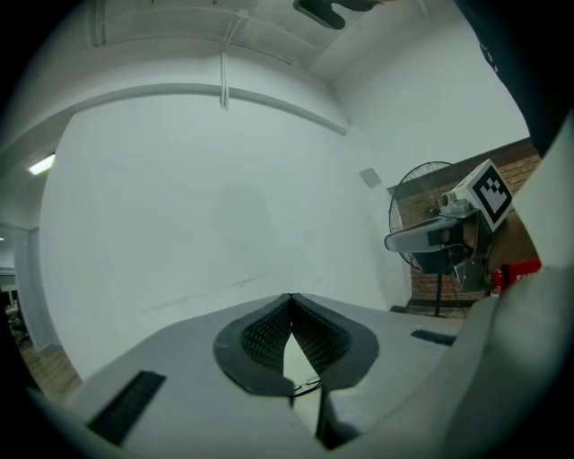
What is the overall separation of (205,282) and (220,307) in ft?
0.378

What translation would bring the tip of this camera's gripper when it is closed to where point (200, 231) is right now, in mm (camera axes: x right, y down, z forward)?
(-353, -38, 361)

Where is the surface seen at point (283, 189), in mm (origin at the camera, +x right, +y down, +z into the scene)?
(-29, -209, 720)

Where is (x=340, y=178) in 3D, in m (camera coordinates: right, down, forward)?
(0.426, -0.409, 1.052)

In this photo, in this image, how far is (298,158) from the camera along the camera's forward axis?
0.832 meters

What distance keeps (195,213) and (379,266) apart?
1512mm

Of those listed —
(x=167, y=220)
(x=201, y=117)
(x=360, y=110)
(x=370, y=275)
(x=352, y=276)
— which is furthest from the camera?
(x=360, y=110)

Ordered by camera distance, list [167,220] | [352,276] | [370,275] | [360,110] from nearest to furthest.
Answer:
[167,220] < [352,276] < [370,275] < [360,110]

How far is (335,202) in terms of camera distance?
948 mm

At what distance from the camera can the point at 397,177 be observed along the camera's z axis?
113.9 cm

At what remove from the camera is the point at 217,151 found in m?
0.558

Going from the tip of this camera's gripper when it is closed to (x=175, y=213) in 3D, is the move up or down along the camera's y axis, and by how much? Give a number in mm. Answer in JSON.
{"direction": "up", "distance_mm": 107}

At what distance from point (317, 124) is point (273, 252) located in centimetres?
123.4

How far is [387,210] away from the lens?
4.129 feet

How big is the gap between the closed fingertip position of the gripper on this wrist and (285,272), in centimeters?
54.5

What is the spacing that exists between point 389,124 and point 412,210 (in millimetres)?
990

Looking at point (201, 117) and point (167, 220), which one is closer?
point (167, 220)

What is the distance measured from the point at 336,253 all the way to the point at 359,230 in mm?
368

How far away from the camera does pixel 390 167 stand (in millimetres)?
1173

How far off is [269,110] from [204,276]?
110.7cm

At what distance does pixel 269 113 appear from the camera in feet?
2.589

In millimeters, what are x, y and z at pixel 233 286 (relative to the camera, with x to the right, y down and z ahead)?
(-224, 237, 497)

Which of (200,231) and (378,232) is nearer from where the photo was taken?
(200,231)

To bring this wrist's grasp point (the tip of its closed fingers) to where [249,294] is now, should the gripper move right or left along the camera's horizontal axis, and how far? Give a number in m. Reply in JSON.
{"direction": "left", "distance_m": 0.173}

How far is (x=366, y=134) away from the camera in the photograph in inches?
50.44

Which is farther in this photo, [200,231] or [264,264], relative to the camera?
[264,264]

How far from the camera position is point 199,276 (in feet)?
1.438
